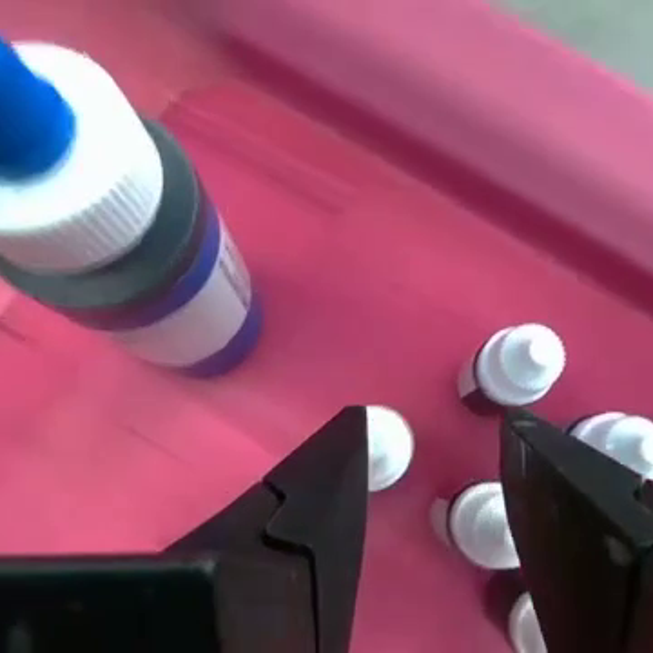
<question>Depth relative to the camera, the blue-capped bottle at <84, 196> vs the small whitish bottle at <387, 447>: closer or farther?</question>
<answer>closer</answer>
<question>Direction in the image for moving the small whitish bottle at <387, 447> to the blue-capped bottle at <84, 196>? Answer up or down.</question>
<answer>up</answer>
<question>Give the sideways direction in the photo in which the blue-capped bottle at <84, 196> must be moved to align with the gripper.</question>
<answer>right</answer>
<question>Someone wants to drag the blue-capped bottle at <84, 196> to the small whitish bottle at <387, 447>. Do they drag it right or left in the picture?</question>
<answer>right</answer>
